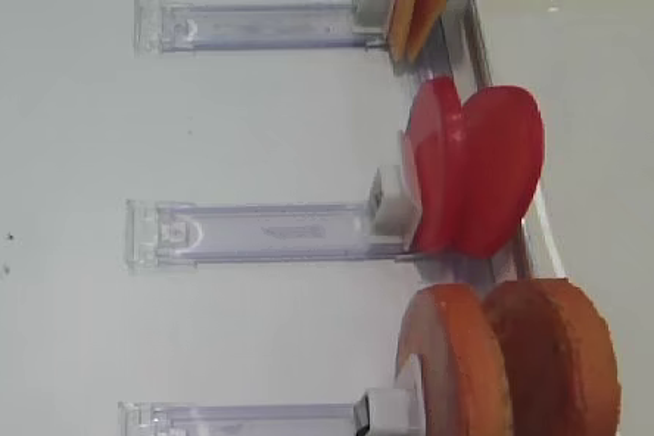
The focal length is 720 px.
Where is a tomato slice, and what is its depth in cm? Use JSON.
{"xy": [504, 125], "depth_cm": 31.7}
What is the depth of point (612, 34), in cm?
43.7
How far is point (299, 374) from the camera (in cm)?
34.7
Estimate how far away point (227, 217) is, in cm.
38.6
